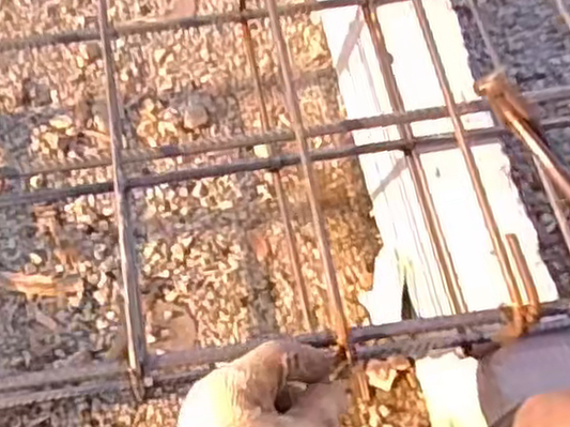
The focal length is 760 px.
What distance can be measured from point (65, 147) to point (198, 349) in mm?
272

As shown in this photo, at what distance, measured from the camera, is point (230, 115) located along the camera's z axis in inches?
34.94

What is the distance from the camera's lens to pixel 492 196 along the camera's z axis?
679 millimetres

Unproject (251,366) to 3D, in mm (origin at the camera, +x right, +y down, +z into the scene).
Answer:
(-22, 90, 467)

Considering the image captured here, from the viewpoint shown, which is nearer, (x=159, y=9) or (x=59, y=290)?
(x=59, y=290)

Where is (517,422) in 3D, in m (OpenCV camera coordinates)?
(0.145, 0.132, 0.535)

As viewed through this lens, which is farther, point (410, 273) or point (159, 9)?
point (159, 9)

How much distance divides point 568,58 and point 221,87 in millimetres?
406

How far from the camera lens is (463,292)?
667 mm

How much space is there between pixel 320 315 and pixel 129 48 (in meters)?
0.381

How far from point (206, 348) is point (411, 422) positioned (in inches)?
8.33

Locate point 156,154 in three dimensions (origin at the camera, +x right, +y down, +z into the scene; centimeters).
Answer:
(-14.8, -6.7, 86.2)

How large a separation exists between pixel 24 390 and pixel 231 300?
23.1cm

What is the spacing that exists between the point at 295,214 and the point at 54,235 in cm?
26.7

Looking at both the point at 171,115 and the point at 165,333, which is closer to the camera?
the point at 165,333

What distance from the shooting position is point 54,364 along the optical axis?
0.770 meters

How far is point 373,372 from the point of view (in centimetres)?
81.5

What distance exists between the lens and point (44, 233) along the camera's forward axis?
2.667 ft

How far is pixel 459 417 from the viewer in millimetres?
757

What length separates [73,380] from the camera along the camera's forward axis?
30.21 inches

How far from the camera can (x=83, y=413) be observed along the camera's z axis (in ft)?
2.494
